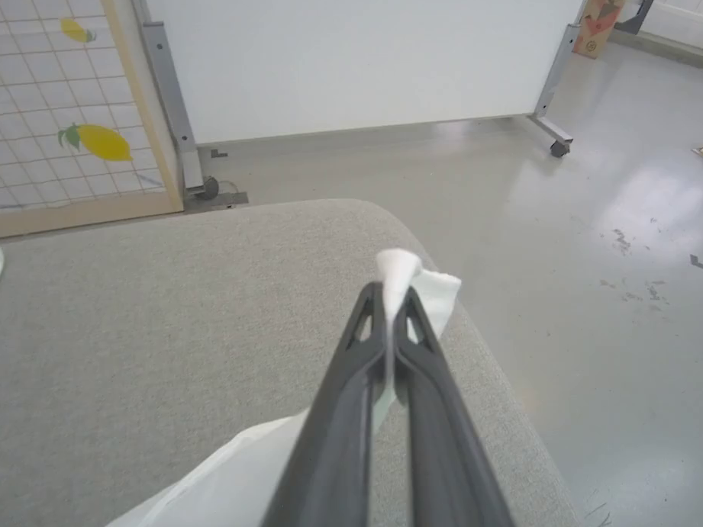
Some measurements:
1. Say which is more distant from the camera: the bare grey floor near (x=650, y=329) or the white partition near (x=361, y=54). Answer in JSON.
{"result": "white partition"}
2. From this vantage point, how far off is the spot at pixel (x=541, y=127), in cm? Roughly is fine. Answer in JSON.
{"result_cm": 130}
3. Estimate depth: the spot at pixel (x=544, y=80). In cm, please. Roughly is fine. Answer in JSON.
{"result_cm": 121}
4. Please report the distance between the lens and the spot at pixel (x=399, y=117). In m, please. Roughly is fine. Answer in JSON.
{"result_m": 1.16}
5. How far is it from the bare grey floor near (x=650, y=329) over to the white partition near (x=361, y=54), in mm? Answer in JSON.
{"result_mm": 975}
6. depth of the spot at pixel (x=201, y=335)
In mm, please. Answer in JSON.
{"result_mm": 317}
